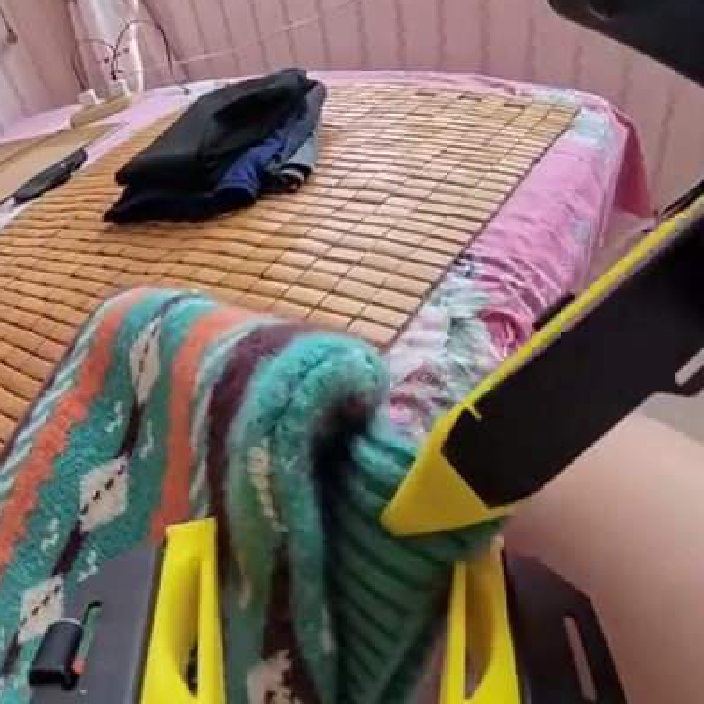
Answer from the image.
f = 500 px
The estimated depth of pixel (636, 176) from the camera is 101.6 cm.
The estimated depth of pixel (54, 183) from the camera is 104.7 cm.
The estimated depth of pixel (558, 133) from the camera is 82.9 cm.
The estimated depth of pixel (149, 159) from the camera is 75.2 cm.
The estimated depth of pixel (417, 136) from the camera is 84.1 cm.
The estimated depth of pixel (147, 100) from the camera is 145.5 cm.
